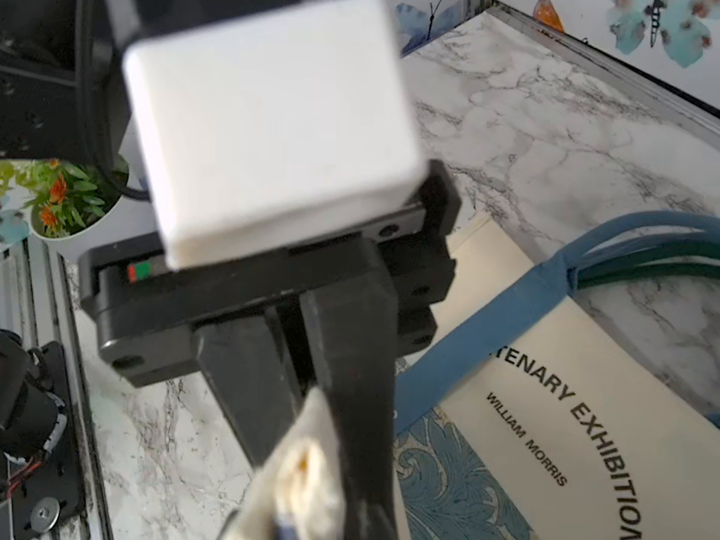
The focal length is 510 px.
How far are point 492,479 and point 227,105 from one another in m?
0.419

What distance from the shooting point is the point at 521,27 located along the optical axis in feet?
2.450

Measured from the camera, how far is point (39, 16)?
0.131m

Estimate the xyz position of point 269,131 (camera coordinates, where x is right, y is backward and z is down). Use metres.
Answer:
(-0.011, -0.057, -0.015)

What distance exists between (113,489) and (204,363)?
0.461 metres

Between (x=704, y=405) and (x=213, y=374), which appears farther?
(x=704, y=405)

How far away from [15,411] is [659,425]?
0.541m

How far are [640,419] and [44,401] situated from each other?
0.540 meters

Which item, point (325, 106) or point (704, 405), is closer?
point (325, 106)

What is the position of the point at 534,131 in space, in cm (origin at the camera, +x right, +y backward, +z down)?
(20.0, -63.4, -15.3)

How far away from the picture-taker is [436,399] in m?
0.455

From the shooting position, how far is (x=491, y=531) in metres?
0.403

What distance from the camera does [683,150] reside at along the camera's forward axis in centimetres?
58.4

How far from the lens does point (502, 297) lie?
489 mm

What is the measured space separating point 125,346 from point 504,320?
414mm

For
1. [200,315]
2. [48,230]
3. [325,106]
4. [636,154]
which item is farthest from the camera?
[636,154]

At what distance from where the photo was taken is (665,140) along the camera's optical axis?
1.950 ft

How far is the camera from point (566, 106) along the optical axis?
0.647 metres

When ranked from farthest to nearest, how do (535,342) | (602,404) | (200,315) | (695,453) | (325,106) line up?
1. (535,342)
2. (602,404)
3. (695,453)
4. (200,315)
5. (325,106)

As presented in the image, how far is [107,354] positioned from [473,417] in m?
0.382

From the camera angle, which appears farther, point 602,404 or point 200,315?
point 602,404

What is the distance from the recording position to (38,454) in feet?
1.593

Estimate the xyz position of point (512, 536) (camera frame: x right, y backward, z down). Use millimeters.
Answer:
(107, -399, 181)
